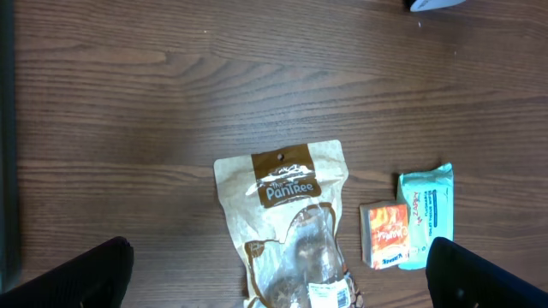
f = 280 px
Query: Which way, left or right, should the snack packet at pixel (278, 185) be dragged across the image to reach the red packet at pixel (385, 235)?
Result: right
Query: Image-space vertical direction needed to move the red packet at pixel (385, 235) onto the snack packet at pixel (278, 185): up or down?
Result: up
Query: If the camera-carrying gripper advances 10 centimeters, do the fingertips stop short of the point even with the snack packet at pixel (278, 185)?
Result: yes
